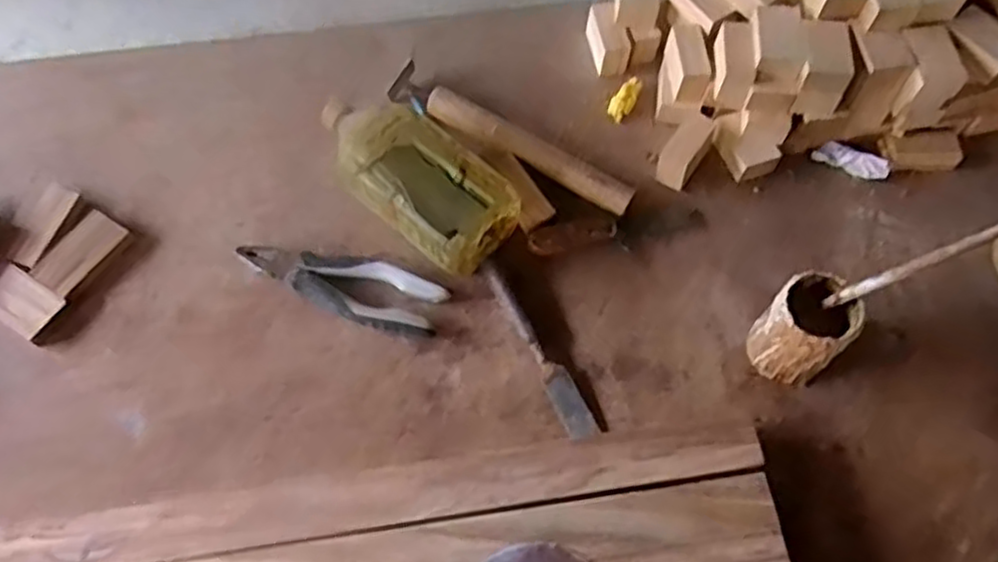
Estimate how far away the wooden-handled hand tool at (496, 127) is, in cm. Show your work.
Edges: (396, 77), (626, 210)
Physical size parallel to the image plane ≈ 26.3 cm
Size in the image = √((626 − 396)² + (210 − 77)²) = 266 px
Focal length ≈ 730 px
Distance from the camera = focal length × physical size / size in the image = 730 × 26.3 / 266 = 72.2 cm
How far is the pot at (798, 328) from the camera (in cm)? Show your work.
Edges: (754, 368), (846, 281)
Physical size parallel to the image plane ≈ 10.4 cm
Size in the image = √((846 − 754)² + (368 − 281)²) = 127 px
Distance from the camera = focal length × physical size / size in the image = 730 × 10.4 / 127 = 59.8 cm
